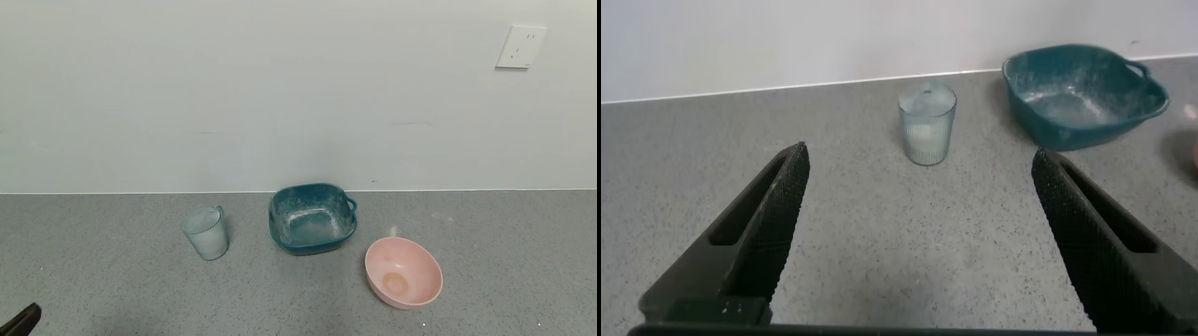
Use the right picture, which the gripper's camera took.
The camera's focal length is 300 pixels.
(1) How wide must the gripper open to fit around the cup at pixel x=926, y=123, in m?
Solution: Around 0.073 m, I'd say.
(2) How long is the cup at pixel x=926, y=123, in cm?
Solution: Estimated 12.8 cm.
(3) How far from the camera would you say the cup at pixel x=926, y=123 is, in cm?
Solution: 41.2 cm from the camera.
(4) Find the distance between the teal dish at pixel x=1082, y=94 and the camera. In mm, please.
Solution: I'd estimate 557 mm.
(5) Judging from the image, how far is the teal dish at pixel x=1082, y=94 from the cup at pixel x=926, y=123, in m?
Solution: Close to 0.346 m.
